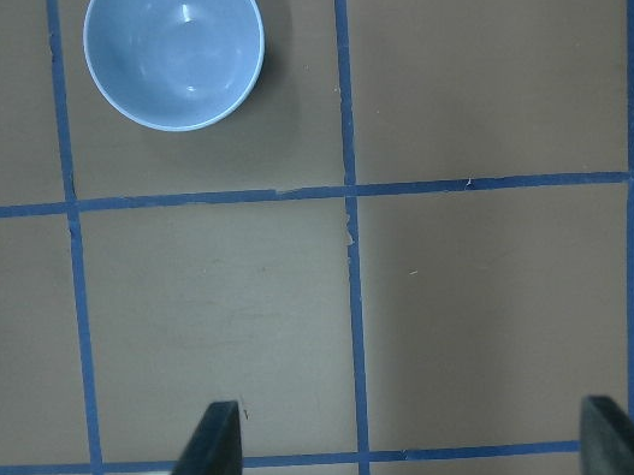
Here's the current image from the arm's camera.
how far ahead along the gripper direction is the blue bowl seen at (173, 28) 31.6 centimetres
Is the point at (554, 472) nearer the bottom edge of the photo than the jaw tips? yes
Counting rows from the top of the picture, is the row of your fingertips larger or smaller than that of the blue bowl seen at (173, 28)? larger
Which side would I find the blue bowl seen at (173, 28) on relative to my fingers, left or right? left
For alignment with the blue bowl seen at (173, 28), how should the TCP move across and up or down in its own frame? 17.0 centimetres to the left, then 17.3 centimetres up
